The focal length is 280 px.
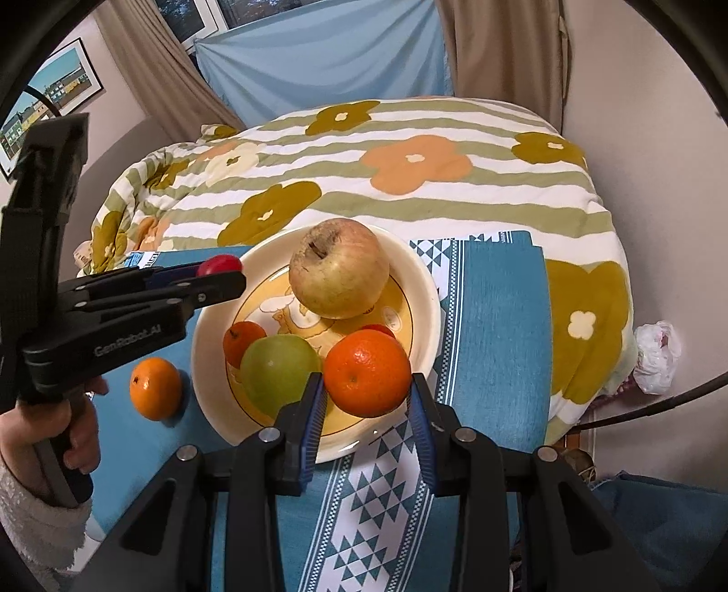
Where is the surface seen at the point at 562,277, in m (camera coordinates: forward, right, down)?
(0.375, 0.323, -0.055)

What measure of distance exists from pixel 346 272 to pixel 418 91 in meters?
1.40

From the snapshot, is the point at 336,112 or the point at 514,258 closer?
the point at 514,258

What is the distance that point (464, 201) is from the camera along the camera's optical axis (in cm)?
52.8

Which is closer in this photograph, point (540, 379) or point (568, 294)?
point (540, 379)

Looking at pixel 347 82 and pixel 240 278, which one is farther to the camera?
pixel 347 82

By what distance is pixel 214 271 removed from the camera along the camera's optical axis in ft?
0.53

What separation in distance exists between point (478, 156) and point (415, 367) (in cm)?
66.1

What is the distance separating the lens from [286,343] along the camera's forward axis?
163 mm

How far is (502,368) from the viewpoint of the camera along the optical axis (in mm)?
172

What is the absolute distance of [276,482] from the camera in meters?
0.06

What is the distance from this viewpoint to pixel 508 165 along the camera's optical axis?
0.56 m

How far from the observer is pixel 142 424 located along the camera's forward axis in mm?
211

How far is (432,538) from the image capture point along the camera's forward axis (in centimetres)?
12.8

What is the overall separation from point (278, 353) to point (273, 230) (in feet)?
1.67

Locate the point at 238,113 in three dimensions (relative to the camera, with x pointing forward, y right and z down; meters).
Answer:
(1.223, -0.762, -1.174)

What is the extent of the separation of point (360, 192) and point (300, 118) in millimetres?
675

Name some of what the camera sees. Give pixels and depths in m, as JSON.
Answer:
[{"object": "flowered blanket", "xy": [410, 160], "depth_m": 0.632}, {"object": "green fruit", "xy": [279, 371], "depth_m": 0.154}, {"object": "blue cloth", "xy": [496, 319], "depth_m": 0.190}, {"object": "loose orange", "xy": [155, 387], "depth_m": 0.182}, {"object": "large apple", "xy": [339, 269], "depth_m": 0.170}]
